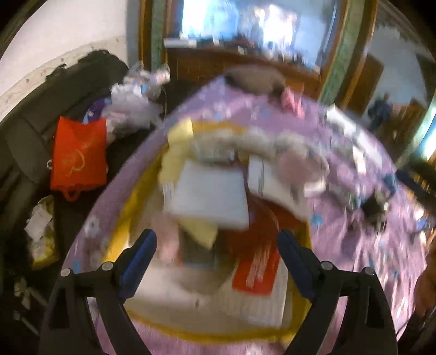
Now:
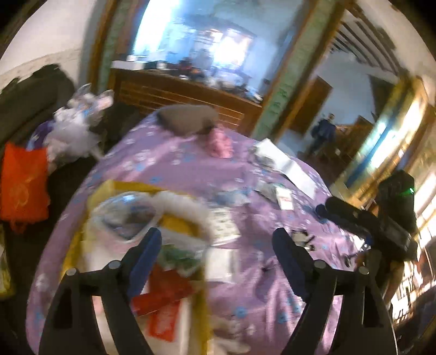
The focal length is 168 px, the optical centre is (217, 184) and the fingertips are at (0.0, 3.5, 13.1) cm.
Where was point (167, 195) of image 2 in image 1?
[257, 133]
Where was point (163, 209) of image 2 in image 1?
[255, 145]
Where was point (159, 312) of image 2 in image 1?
[250, 258]
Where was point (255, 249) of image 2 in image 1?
[340, 205]
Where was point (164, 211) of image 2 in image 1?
[255, 148]
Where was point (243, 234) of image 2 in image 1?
[327, 188]
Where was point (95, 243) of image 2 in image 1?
[181, 171]
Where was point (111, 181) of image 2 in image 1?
[190, 122]
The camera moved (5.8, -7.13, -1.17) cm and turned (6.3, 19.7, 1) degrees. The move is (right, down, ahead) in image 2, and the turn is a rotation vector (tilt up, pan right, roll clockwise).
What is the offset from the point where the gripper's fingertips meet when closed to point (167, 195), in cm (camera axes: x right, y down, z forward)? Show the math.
Match in image 1: (257, 133)
Lens distortion: too large to triangulate
Depth ≈ 27.9 cm
Right of the camera ≈ -8.5 cm
Down from the camera ≈ 2.0 cm
From the fingertips = (right, down, depth) - fingertips = (-8.5, 2.0, 27.9) - (0.0, 3.5, 13.1) = (-8.5, -1.5, 14.8) cm
Between the fingers? no
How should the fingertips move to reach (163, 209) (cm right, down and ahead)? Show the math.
Match in image 1: (255, 145)
Lens distortion: small
Corrected for the turn = (255, 145) rotated by (-6.3, -19.7, -1) degrees = (196, 165)
Shift in y = 165 - 209 = -44 px
Pixels from centre = 165 - 184 = -19 px
Depth = (focal length · move down - pixels from centre · move ahead) / shift = (168 · (-7.13) - (-19) · (-1.17)) / (-44) = (-1197.84 - 22.23) / (-44) = -1220.07 / (-44) = 27.7 cm
Right of the camera ≈ -9.2 cm
Down from the camera ≈ 4.3 cm
From the fingertips = (right, down, depth) - fingertips = (-9.2, 4.3, 27.7) - (0.0, 3.5, 13.1) = (-9.2, 0.8, 14.6) cm
Between the fingers? no
